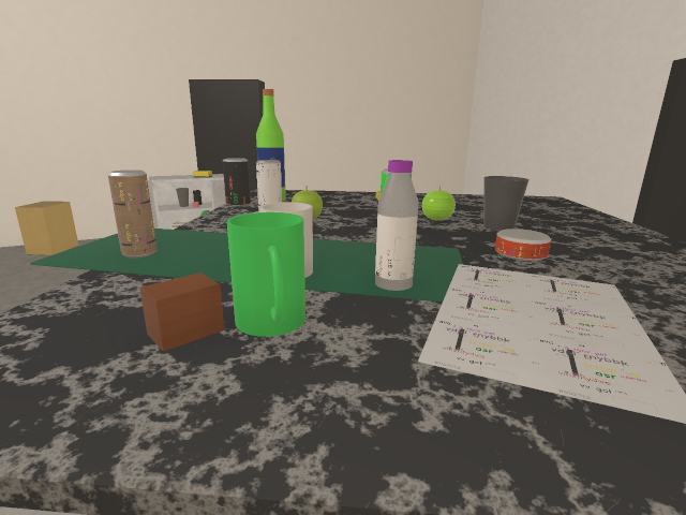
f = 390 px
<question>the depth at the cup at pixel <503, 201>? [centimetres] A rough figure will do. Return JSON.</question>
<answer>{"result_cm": 81}</answer>
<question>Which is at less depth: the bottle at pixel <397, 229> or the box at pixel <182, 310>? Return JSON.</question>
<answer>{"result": "box"}</answer>
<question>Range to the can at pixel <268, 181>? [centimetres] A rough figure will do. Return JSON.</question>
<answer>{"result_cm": 84}</answer>
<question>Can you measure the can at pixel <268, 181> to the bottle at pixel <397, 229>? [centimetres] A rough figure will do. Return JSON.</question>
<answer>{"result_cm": 44}</answer>
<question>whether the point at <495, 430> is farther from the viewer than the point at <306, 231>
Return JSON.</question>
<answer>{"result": false}</answer>
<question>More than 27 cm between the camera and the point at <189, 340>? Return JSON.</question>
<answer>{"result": true}</answer>
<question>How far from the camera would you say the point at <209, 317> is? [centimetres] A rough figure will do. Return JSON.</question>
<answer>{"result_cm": 39}</answer>
